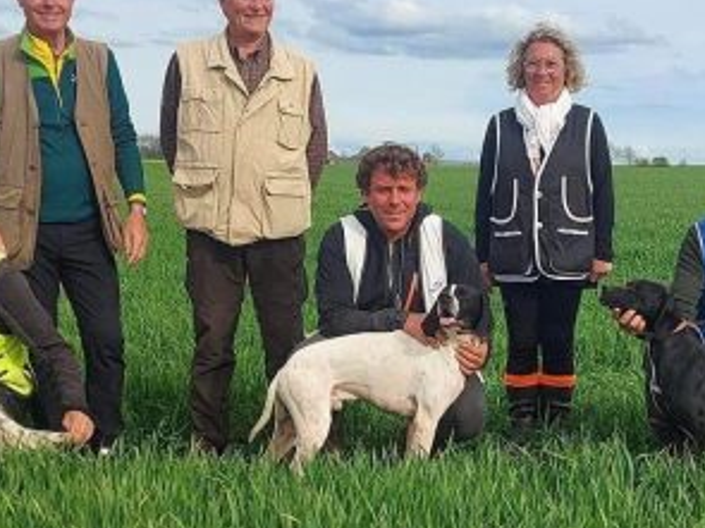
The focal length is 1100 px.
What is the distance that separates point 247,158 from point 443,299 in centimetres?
157

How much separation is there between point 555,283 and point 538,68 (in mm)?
1325

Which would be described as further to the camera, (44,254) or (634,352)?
(634,352)

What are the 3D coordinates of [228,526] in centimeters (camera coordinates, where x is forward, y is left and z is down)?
(406, 44, 95)

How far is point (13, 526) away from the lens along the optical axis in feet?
13.3

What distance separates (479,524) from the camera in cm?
396

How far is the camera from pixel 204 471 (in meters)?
4.73

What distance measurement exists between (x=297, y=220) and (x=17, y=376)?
5.64 ft

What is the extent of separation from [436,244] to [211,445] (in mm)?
1833

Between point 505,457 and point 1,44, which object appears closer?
point 505,457

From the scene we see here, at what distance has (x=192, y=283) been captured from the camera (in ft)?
21.8

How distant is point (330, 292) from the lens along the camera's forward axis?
20.2ft

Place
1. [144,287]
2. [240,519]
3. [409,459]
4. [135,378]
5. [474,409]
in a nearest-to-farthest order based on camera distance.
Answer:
[240,519] < [409,459] < [474,409] < [135,378] < [144,287]

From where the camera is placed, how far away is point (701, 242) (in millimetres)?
5902

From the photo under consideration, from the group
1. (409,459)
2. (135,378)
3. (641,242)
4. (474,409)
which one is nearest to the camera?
(409,459)

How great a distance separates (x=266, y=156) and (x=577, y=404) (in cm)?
272

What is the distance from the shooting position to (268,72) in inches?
249

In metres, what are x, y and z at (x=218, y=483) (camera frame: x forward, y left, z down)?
(4.61, 0.54, 0.90)

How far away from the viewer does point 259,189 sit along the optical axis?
634 cm

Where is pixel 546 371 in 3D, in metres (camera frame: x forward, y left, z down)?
(6.97, -1.24, 0.69)

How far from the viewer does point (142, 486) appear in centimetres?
442

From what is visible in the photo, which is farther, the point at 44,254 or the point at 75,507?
the point at 44,254

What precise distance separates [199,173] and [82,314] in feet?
3.58
